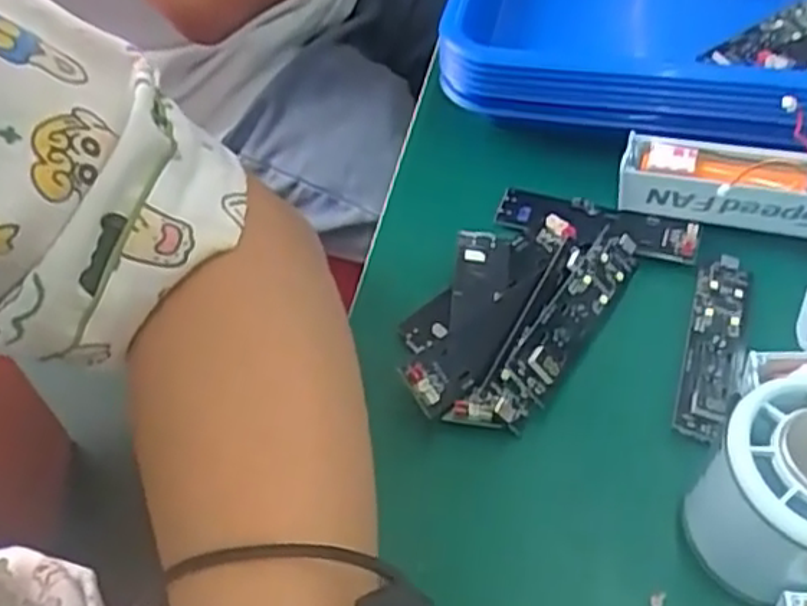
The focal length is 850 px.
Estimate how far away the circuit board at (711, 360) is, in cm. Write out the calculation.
Endpoints: (730, 255), (699, 440)
Real span ≈ 7.6 cm
Span in pixels = √((730 − 699)² + (440 − 255)²) = 188 px
Distance = focal length × real span ÷ span in pixels = 850 × 7.6 ÷ 188 = 34.4 cm
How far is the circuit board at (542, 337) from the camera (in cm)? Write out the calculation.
Endpoints: (631, 238), (480, 427)
Real span ≈ 9.7 cm
Span in pixels = √((631 − 480)² + (427 − 238)²) = 242 px
Distance = focal length × real span ÷ span in pixels = 850 × 9.7 ÷ 242 = 34.1 cm
